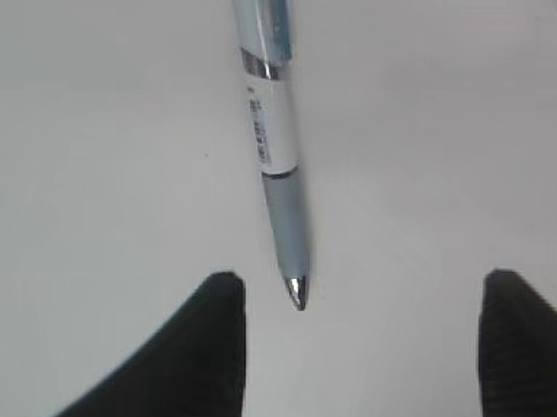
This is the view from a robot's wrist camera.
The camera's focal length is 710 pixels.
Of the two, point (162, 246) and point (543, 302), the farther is point (162, 246).
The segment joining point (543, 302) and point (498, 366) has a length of 0.5in.
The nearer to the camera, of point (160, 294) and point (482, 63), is point (482, 63).
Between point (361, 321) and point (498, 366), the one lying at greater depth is point (361, 321).
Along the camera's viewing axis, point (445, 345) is 10.3in out.
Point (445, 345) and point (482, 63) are 4.2in apart.
